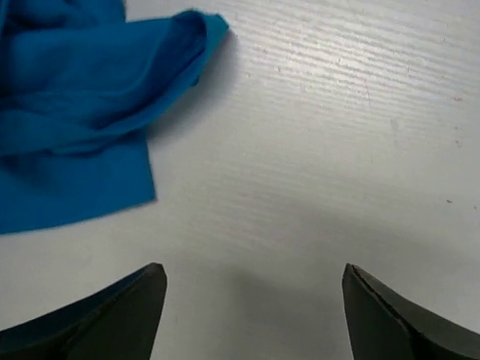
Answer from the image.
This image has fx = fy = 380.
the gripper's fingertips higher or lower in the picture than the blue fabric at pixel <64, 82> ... lower
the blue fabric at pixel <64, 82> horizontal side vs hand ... left
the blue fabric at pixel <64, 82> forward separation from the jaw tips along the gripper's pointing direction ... 11.0 cm
